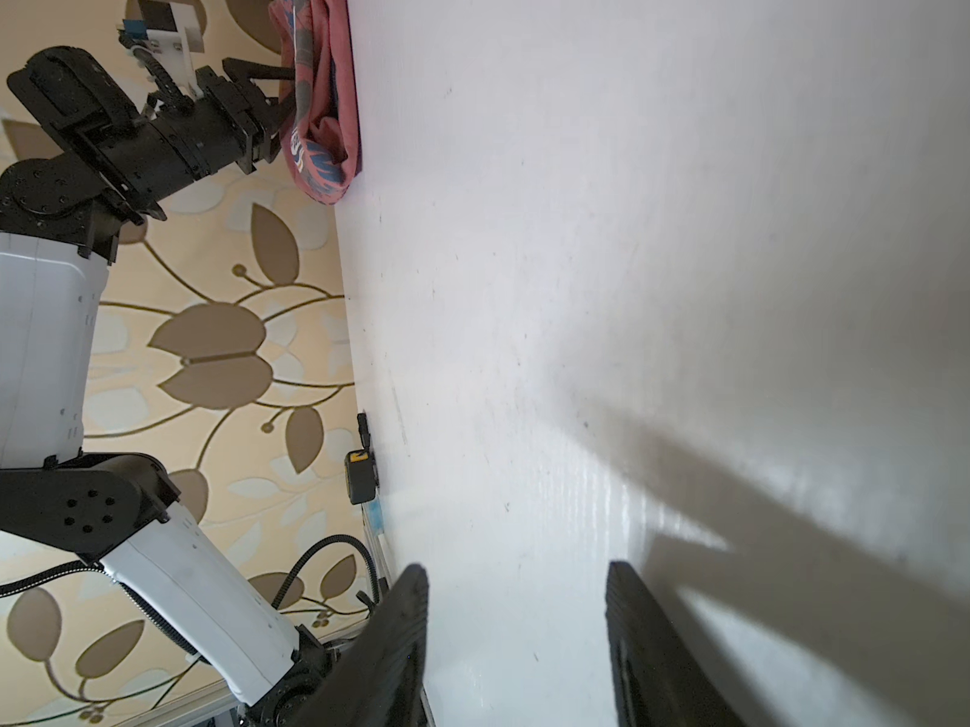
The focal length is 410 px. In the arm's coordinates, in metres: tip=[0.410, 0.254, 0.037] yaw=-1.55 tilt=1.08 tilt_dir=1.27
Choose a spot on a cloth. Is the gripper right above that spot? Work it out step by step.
Cloth: at (322, 134)
Where the gripper would land: (601, 546)
Gap right in the image ≈ -0.312 m
Gap up in the image ≈ 0.171 m
Image right, in the arm's axes = (cos(yaw), sin(yaw)) = (cos(-1.55), sin(-1.55)) = (0.021, -1.000)
Image up, in the arm's axes = (-sin(yaw), cos(yaw)) = (1.000, 0.021)
Move = gap right × image right + gap up × image up = -0.312 × (0.021, -1.000) + 0.171 × (1.000, 0.021) = (0.164, 0.316) m
Goal = tip + move = (0.410, 0.254) + (0.164, 0.316) = (0.574, 0.570) m
Length of the move = √(0.164² + 0.316²) = 0.356 m
Lined up (within 0.02 m)? 0.356 ≥ 0.02, so no
